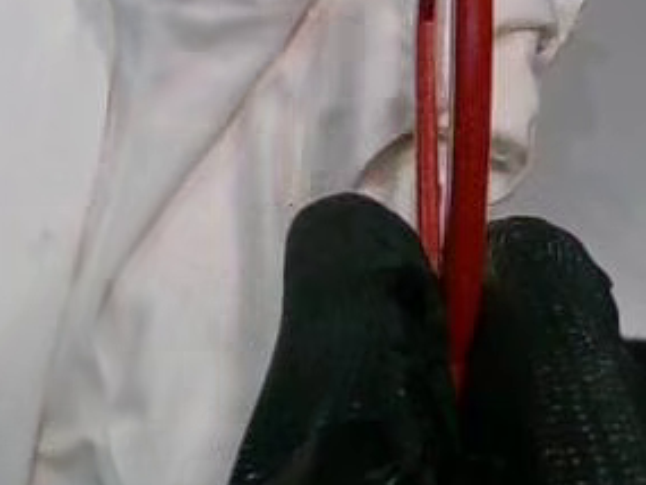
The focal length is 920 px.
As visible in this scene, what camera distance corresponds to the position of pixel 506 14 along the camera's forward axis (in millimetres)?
299

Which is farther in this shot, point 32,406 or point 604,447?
point 32,406

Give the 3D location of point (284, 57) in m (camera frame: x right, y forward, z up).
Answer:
(-0.011, 0.259, 0.053)

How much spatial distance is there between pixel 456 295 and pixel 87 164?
0.544 feet

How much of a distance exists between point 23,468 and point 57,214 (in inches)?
2.27

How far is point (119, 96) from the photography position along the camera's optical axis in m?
0.238

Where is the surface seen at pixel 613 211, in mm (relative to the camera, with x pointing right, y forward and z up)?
(92, 286, 10)

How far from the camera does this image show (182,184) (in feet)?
0.750

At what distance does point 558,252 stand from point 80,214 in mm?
161

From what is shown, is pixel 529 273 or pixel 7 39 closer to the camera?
pixel 529 273

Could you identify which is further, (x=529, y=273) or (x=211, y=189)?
(x=211, y=189)

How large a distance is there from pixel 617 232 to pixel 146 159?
0.145 meters

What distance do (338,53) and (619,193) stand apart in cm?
10.5

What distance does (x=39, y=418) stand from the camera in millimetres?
204

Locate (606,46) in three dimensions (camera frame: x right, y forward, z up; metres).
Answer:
(0.115, 0.363, 0.080)

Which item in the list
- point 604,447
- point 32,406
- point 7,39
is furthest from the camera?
point 7,39

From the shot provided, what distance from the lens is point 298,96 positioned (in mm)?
253

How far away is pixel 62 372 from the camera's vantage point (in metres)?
0.207

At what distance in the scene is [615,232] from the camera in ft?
0.914

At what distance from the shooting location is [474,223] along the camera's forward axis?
3.10 inches

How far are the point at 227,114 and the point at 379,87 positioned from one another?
0.048 meters

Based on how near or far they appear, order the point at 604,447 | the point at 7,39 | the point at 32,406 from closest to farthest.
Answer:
the point at 604,447 → the point at 32,406 → the point at 7,39

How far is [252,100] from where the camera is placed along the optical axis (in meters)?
0.245
